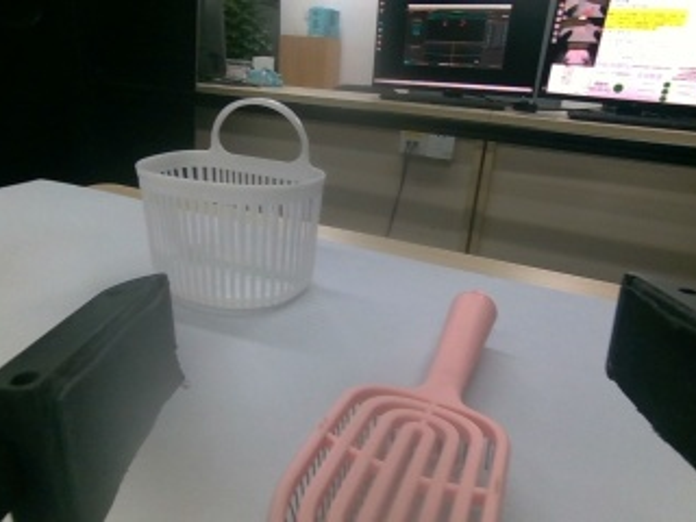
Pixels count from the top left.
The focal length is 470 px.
I want to know how far the white slotted basket @ (231, 233) is from the camera. Use m. Reply in plain English.
Answer: From where the picture was taken, the white slotted basket @ (231, 233) is about 0.312 m away.
Please report the distance between the lens and the spot at pixel (92, 366). Use m. Reply in plain English.
Answer: From the viewpoint of this photo, the spot at pixel (92, 366) is 0.066 m away.
From where this photo was taken, how far away is the spot at pixel (279, 353), in m? Reply in plain English.
Answer: In this image, the depth of the spot at pixel (279, 353) is roughly 0.294 m.
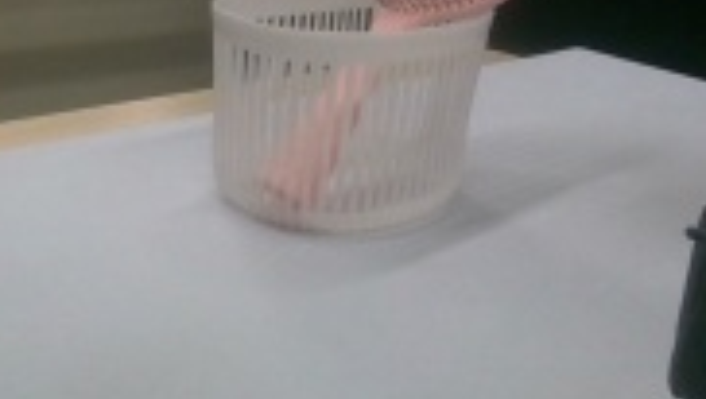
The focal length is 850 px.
I want to know how far the small white slatted basket @ (347, 141) is from the camera. Use m. Reply in plain English.
Answer: From where the picture was taken, the small white slatted basket @ (347, 141) is about 0.361 m away.
Please report the distance between the lens and the spot at pixel (692, 5). Use m. Reply in plain English.
Answer: From the viewpoint of this photo, the spot at pixel (692, 5) is 1.148 m away.
From where this photo was taken, how far away is the spot at pixel (9, 114), in m? Reply in plain English.
Answer: In this image, the depth of the spot at pixel (9, 114) is roughly 1.526 m.
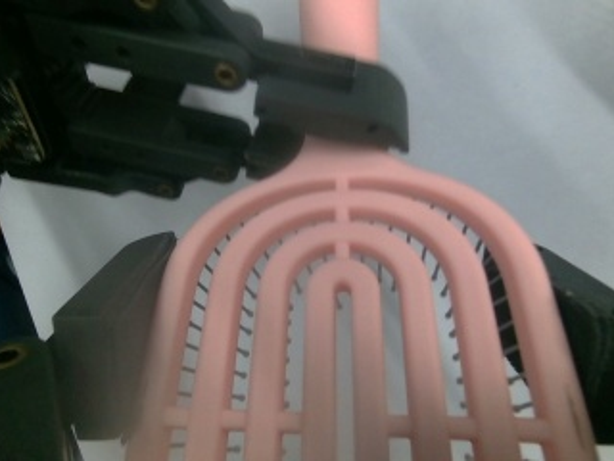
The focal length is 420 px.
I want to know how far the spot at pixel (298, 242) is from the camera. Use m. Reply in plain English.
Answer: From where the picture was taken, the spot at pixel (298, 242) is about 0.074 m away.
Please report the distance between the lens and the spot at pixel (206, 104). Use m. Reply in plain English.
Answer: From the viewpoint of this photo, the spot at pixel (206, 104) is 0.220 m away.
From where this photo was taken, how far away is the spot at pixel (171, 106), in m? Reply in plain English.
Answer: In this image, the depth of the spot at pixel (171, 106) is roughly 0.124 m.
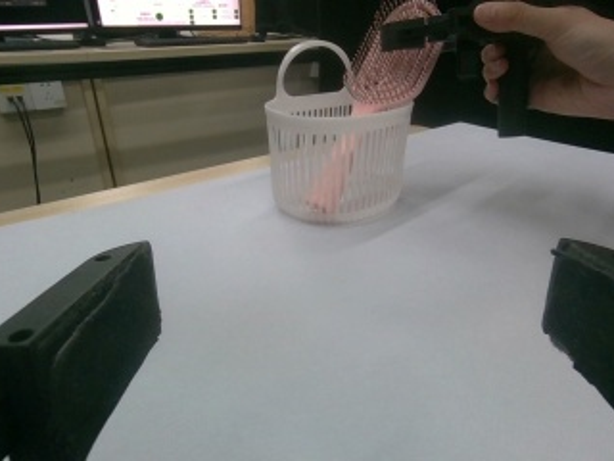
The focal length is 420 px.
I want to know how far the spot at pixel (394, 300) is from the camera. Use m. Reply in plain English.
Answer: From where the picture was taken, the spot at pixel (394, 300) is about 0.267 m away.
Please report the distance between the lens and the spot at pixel (446, 352). Use m. Reply in plain English.
Answer: From the viewpoint of this photo, the spot at pixel (446, 352) is 0.226 m away.
From where this photo was taken, how far away is the basket @ (338, 160), in m? Reply in plain English.
Answer: In this image, the depth of the basket @ (338, 160) is roughly 0.329 m.
